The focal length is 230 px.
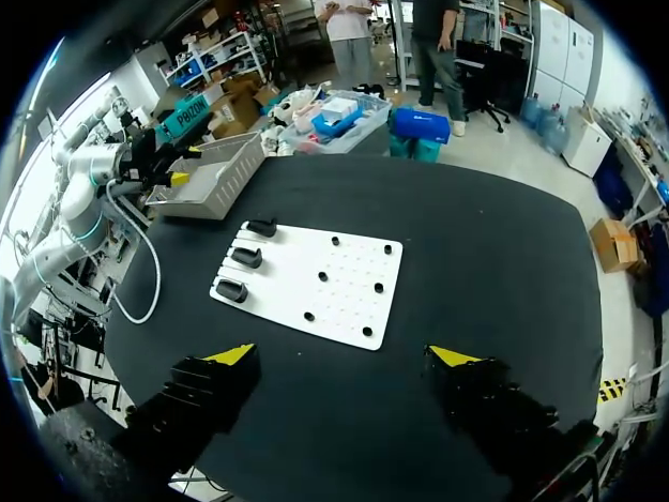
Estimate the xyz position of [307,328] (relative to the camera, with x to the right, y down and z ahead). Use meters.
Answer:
(-0.037, 0.103, 0.290)

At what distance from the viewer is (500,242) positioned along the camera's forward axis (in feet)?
0.979

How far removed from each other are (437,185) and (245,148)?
423 millimetres

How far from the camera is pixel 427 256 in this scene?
1.035ft

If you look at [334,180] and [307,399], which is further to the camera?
[334,180]

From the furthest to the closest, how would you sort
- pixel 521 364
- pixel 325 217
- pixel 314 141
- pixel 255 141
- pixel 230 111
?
pixel 230 111 → pixel 314 141 → pixel 255 141 → pixel 325 217 → pixel 521 364

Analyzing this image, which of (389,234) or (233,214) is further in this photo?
(233,214)

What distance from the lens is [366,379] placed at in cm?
24.7

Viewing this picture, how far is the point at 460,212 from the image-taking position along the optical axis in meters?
0.342

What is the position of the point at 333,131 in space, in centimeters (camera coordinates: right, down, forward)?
(-0.6, -41.8, 70.6)

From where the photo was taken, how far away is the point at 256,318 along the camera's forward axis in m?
0.320

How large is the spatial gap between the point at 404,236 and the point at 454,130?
77.13 inches

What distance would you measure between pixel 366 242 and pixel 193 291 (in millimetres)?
339

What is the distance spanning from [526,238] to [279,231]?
43.9 cm

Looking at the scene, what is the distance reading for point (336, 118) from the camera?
712 mm

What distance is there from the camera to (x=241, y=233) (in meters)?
0.407

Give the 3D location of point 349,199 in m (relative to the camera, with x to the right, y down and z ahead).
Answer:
(0.027, -0.094, 0.402)

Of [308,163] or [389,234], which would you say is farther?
[308,163]

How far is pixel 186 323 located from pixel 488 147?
90.30 inches

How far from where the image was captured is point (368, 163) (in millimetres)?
448

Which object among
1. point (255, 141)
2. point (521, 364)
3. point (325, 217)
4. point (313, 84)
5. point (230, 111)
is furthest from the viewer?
point (313, 84)

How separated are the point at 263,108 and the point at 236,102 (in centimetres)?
44.5

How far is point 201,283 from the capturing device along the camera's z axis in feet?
1.245
